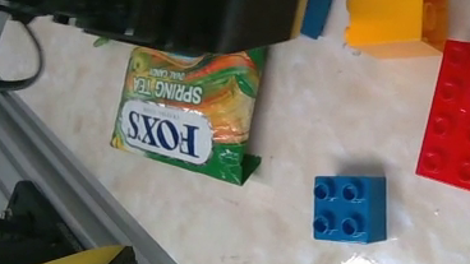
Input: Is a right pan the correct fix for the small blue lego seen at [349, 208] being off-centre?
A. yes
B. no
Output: A
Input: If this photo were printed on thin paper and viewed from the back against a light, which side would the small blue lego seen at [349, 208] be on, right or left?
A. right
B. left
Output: B
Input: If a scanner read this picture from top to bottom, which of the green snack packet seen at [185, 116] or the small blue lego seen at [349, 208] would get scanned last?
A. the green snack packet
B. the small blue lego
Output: B
